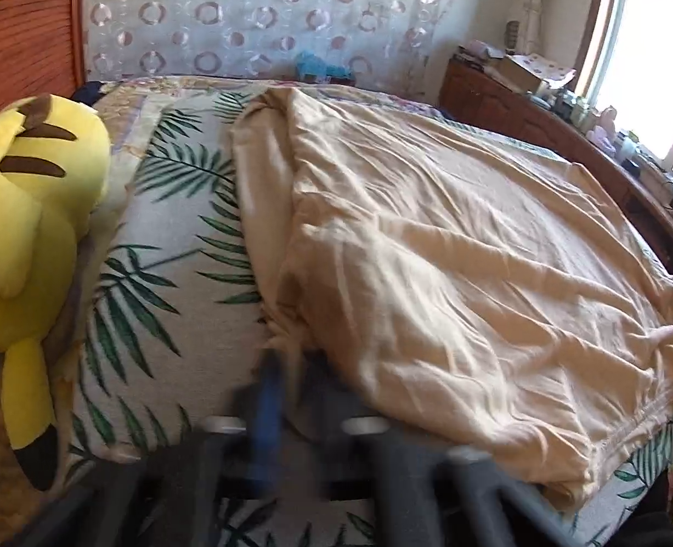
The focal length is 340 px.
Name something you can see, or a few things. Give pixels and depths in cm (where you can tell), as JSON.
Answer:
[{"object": "leaf-print bedspread", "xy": [160, 294], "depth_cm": 13.7}, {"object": "yellow plush toy", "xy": [1, 244]}, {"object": "beige garment", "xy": [440, 261], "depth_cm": 18.1}]

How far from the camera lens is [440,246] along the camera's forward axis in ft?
0.61

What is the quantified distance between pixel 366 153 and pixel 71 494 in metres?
0.25

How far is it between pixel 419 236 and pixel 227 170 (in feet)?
0.43

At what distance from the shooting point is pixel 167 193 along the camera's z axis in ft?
0.60

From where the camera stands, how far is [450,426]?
10.0cm

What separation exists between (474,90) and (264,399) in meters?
2.24

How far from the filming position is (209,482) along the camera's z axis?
0.06m

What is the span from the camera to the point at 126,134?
626 mm

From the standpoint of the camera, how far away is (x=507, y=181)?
311mm

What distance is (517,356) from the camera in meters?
0.15

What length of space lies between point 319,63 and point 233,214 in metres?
1.91

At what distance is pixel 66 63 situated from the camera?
0.60 meters

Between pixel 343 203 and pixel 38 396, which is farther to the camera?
pixel 38 396

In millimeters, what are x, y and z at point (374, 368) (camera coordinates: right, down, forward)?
(13, 31, 108)

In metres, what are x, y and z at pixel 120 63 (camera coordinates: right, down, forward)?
(-1.143, -1.187, 1.329)

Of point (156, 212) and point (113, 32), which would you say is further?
point (113, 32)

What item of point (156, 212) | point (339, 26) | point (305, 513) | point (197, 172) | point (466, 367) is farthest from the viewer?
point (339, 26)
